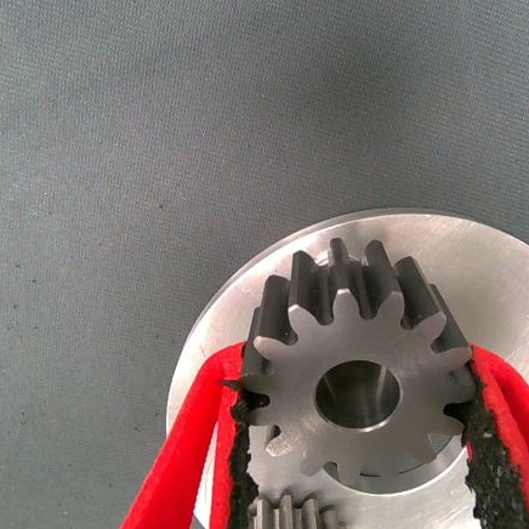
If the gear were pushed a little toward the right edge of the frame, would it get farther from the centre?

yes

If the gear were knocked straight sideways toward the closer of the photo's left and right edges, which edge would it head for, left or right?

right

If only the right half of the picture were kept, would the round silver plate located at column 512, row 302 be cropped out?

no

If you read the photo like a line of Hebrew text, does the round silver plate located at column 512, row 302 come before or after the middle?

before

